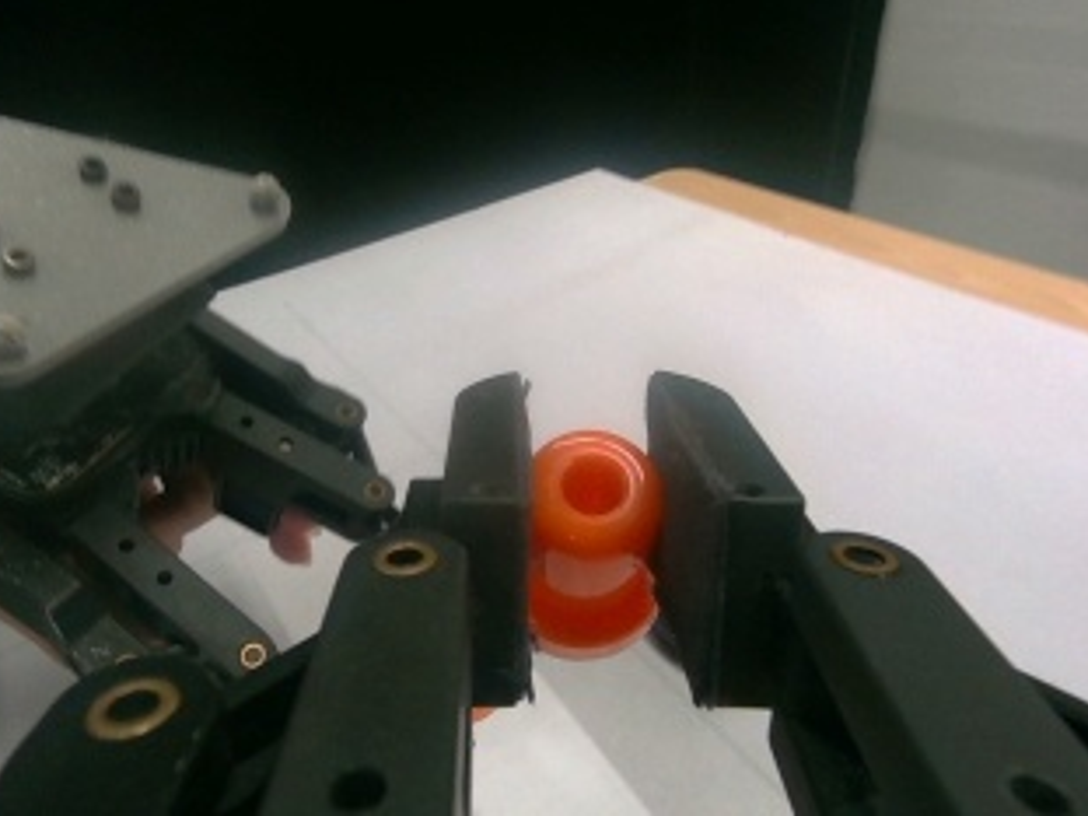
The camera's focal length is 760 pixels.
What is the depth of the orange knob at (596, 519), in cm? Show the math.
Physical size ≈ 2.8 cm
Opposite edges: (593, 657), (599, 433)
Size in the image = √((599 - 593)² + (657 - 433)²) = 224 px
Distance = focal length · physical size / size in the image = 760 · 2.8 / 224 = 9.5 cm
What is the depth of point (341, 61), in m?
0.719
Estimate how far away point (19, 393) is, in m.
0.126
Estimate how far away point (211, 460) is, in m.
0.181
